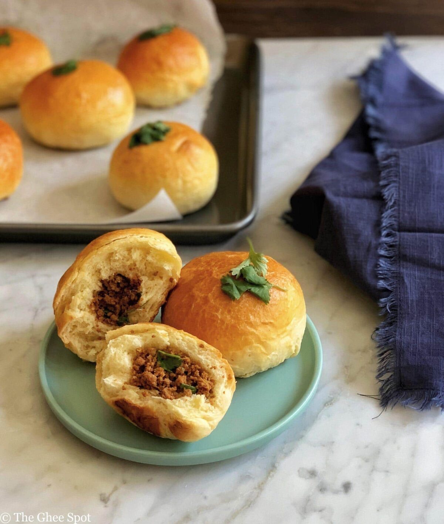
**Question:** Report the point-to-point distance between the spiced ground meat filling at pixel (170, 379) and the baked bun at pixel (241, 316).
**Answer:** A straight line from the spiced ground meat filling at pixel (170, 379) to the baked bun at pixel (241, 316) would be 63 mm long.

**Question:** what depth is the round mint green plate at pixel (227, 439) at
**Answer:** The distance between the lens and the round mint green plate at pixel (227, 439) is 531 mm.

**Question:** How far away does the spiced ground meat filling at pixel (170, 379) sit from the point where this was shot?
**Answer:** From where the picture was taken, the spiced ground meat filling at pixel (170, 379) is about 527 mm away.

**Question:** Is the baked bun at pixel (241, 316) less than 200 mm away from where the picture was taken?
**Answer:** no

